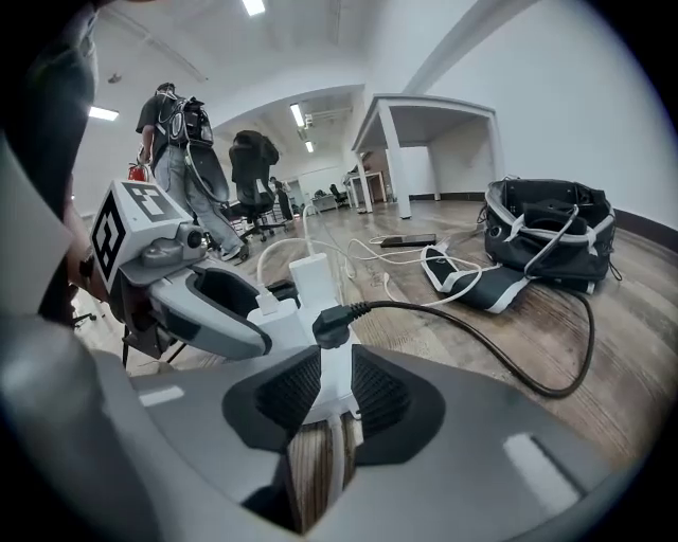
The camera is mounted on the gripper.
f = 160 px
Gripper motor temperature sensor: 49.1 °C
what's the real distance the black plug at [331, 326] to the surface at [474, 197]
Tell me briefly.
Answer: approx 1.839 metres
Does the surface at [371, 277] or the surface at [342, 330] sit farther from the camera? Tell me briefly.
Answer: The surface at [371, 277] sits farther back.
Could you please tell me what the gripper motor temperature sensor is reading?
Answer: The gripper motor temperature sensor is reading 49.1 °C.
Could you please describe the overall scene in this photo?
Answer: A gripper is working at a white power strip above a wood-look floor in a bright room with white walls. A black bag and several cables lie on the floor to the right, near a table. In the background, a person wearing a backpack stands near a black office chair.
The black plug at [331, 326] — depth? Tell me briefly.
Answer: Maybe 0.144 metres.
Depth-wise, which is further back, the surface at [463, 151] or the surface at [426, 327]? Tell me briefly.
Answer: The surface at [463, 151] is farther.
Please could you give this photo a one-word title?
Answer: Charging
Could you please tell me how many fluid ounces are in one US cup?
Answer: There are 8 US fluid ounces in one US cup.
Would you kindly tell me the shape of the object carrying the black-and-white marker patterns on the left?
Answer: It is shaped like a cube.
